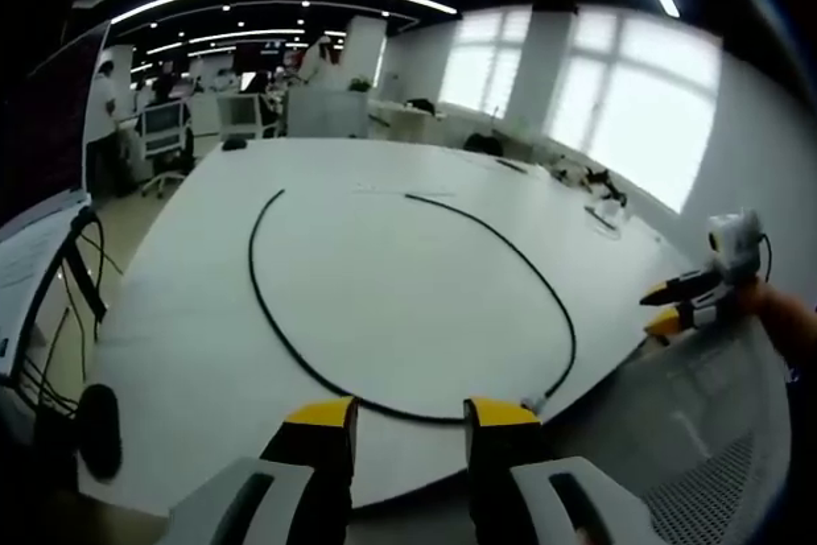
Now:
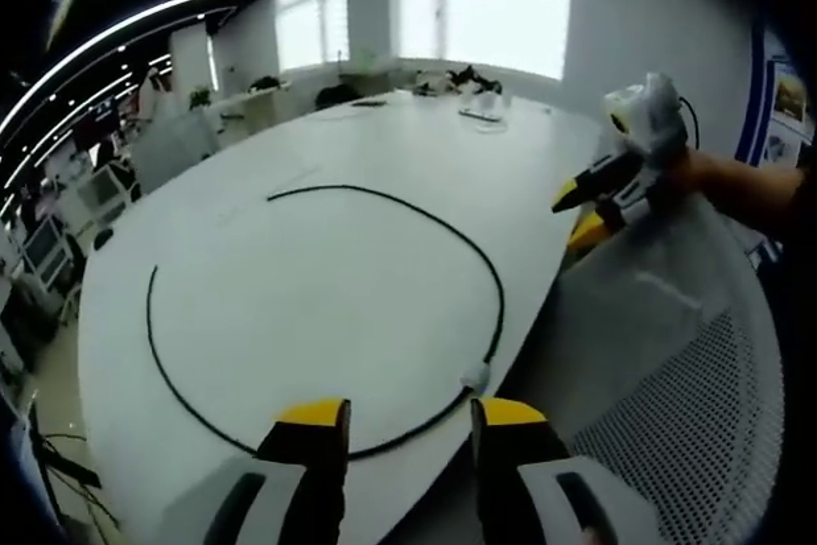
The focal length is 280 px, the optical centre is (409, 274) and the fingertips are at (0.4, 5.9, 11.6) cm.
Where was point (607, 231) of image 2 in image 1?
[679, 326]
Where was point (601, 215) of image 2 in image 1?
[678, 311]
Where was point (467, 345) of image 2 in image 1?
[533, 379]
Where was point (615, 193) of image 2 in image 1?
[693, 297]
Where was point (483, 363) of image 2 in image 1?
[543, 395]
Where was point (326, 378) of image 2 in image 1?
[406, 359]
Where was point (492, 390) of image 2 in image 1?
[542, 418]
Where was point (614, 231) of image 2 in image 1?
[684, 328]
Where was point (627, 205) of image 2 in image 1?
[700, 307]
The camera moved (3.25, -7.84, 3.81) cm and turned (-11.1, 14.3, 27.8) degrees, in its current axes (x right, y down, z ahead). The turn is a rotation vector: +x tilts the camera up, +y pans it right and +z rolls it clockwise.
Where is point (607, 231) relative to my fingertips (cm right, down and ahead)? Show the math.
Match in image 1: (679, 326)
Lens distortion: too large to triangulate
Depth by eye ≈ 22.0 cm
Right of the camera ≈ 19.3 cm
Down from the camera ≈ -4.2 cm
From the fingertips = (right, down, depth) − fingertips = (19.3, -4.2, 22.0) − (0.4, 5.9, 11.6) = (18.9, -10.1, 10.4) cm
Would the fingertips close on that exact spot? no
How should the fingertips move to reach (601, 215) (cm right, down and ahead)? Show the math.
Match in image 1: (678, 311)
Lens distortion: too large to triangulate
Depth by eye ≈ 21.9 cm
Right of the camera ≈ 18.4 cm
Down from the camera ≈ -5.6 cm
From the fingertips = (right, down, depth) − fingertips = (18.4, -5.6, 21.9) − (0.4, 5.9, 11.6) = (18.0, -11.5, 10.3) cm
Would the fingertips close on that exact spot? no
